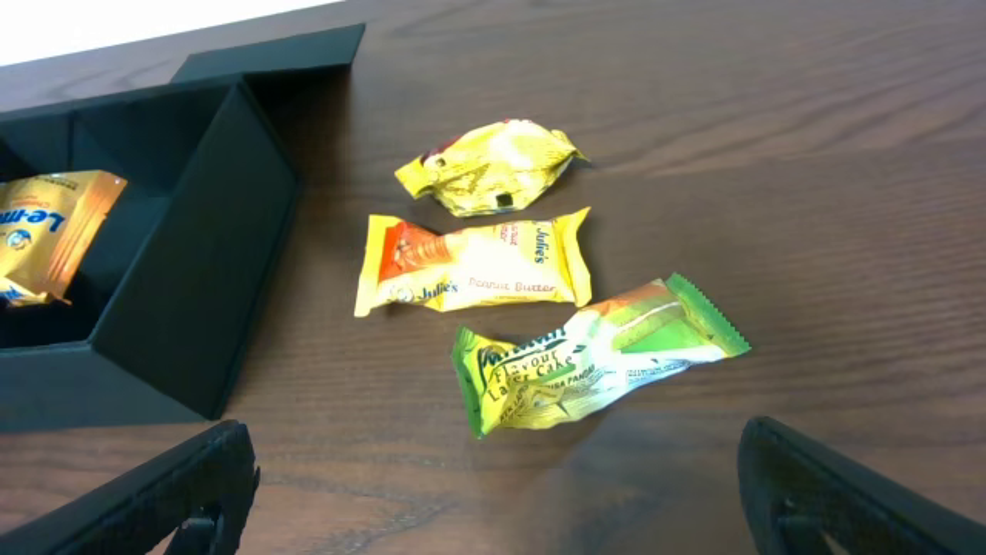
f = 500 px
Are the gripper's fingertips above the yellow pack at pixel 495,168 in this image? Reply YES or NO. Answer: NO
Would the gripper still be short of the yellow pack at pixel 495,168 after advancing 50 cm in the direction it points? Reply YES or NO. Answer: NO
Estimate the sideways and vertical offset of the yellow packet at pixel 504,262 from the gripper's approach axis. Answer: Right: 0.7 cm, down: 2.8 cm
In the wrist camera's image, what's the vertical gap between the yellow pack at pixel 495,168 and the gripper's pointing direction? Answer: Up: 0.6 cm
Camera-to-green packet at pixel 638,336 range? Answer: 20.9 cm
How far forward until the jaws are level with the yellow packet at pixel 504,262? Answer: 16.0 cm
